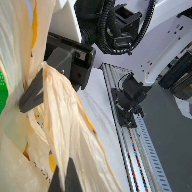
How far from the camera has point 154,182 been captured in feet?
1.420

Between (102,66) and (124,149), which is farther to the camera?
(102,66)

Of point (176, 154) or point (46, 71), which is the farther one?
point (176, 154)

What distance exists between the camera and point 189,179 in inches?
19.70

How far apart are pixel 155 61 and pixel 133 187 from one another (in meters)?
0.349

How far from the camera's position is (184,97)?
847 millimetres

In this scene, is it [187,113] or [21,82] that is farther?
[187,113]

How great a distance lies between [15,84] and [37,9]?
60mm

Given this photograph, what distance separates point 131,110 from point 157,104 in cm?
21.3

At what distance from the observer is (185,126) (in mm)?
695

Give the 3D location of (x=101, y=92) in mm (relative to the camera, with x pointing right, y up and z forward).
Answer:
(18, 18, 613)

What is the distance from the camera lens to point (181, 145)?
59.6 cm

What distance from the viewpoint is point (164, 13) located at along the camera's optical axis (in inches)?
10.70

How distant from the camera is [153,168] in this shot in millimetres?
463

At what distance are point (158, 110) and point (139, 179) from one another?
362mm

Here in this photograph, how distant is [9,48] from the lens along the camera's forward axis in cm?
8.0

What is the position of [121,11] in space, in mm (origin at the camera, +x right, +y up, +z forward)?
(45, 150, 254)

